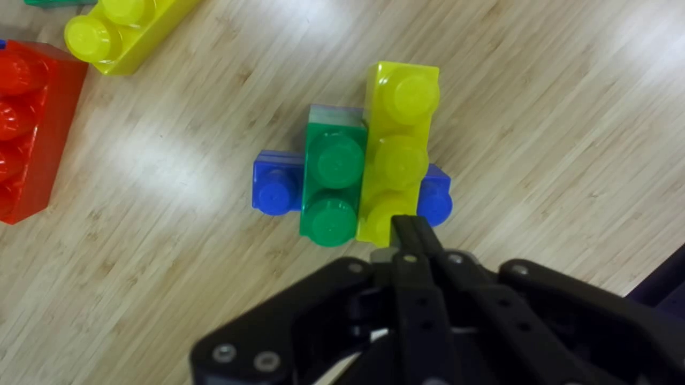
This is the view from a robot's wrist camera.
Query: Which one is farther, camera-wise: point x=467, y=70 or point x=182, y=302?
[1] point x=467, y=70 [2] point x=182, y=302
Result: 2
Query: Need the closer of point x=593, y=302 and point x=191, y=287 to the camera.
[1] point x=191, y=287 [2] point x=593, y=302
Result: 2
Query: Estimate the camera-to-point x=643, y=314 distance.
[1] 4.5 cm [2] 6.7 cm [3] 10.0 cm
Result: 3
